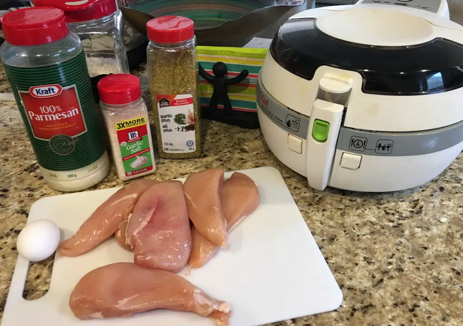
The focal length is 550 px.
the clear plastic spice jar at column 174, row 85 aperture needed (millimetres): 64
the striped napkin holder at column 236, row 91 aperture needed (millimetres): 118
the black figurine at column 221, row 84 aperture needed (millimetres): 80
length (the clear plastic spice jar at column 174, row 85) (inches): 7.5
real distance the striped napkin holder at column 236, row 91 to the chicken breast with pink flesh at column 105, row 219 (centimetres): 29.6
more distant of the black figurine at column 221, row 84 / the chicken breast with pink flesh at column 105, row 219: black figurine
